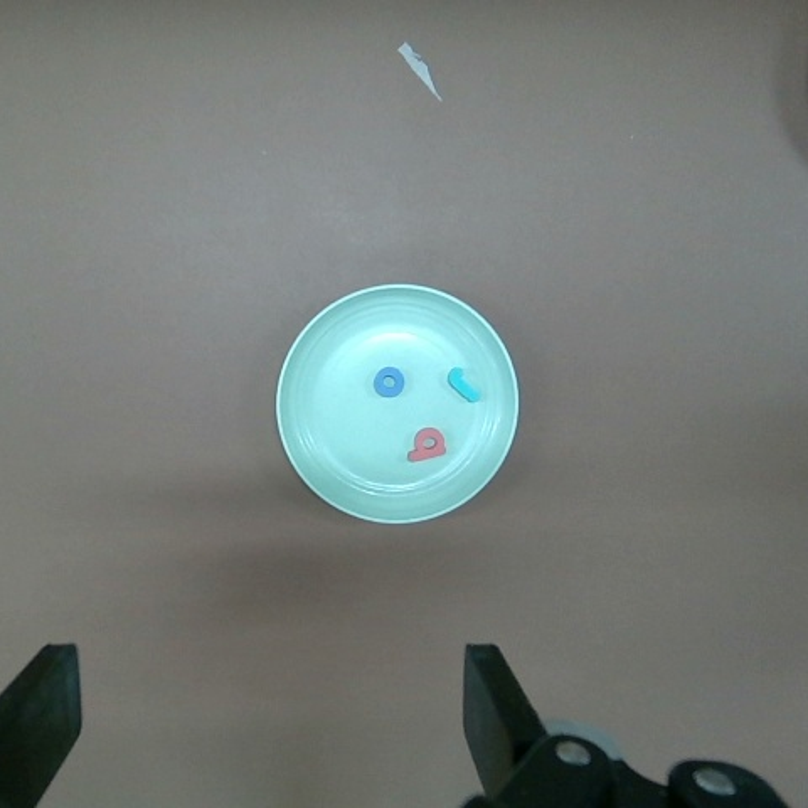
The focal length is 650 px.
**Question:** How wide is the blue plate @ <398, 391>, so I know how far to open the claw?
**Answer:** 7.7 inches

